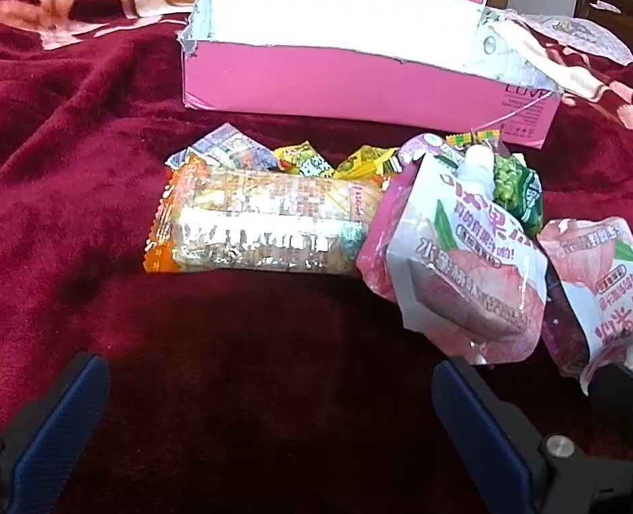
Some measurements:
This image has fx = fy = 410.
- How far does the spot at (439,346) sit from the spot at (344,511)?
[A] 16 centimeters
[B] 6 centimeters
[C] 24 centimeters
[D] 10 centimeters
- B
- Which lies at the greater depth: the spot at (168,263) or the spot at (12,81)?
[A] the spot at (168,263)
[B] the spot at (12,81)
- B
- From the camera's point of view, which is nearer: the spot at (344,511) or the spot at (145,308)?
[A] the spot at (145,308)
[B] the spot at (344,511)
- B
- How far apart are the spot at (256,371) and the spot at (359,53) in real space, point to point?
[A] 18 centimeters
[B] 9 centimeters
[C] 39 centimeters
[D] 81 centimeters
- A
